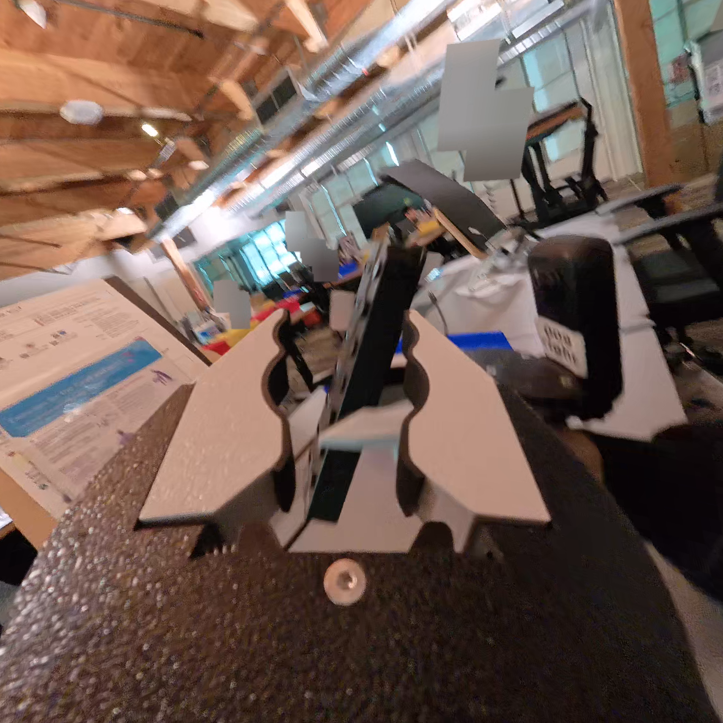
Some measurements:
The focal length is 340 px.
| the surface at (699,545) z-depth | 0.233 metres |
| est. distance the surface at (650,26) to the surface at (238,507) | 4.311 metres |
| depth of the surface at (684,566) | 0.246 metres |
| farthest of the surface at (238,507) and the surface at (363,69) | the surface at (363,69) |
